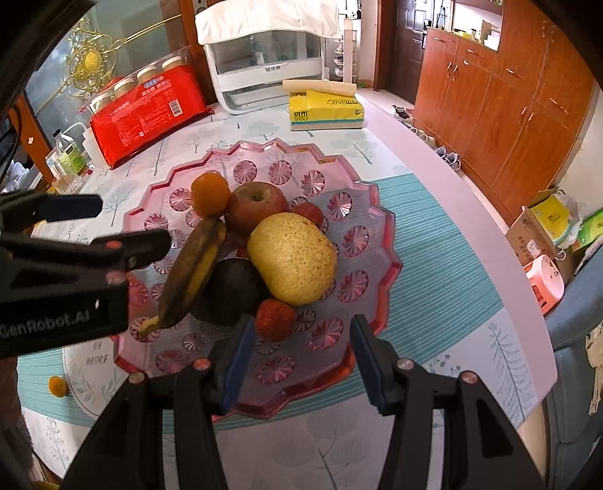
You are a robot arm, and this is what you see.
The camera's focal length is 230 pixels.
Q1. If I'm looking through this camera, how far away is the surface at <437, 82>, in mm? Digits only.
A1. 1206

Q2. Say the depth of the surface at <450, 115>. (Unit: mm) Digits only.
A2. 1278

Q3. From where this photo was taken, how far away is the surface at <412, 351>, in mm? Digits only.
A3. 183

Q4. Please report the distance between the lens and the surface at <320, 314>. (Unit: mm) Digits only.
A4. 178

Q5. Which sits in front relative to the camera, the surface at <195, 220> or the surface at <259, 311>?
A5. surface at <259, 311>

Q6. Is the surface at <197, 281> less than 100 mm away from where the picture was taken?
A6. No

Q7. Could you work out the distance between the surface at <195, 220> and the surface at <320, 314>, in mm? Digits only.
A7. 183

